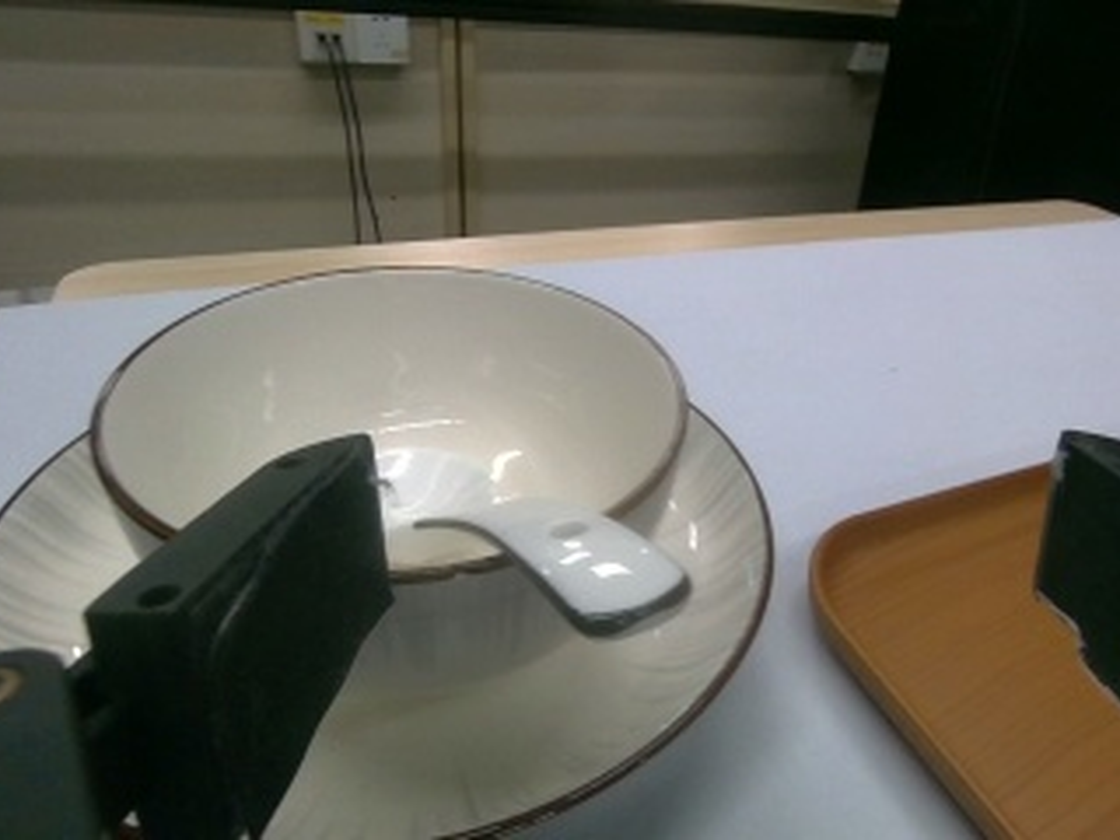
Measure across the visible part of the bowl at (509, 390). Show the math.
Actual span ≈ 11.2 cm
Edges: (92, 423), (684, 423)
Apparent span = 684 - 92 = 592 px
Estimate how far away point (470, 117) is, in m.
1.350
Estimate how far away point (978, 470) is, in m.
0.280
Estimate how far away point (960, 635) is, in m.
0.206
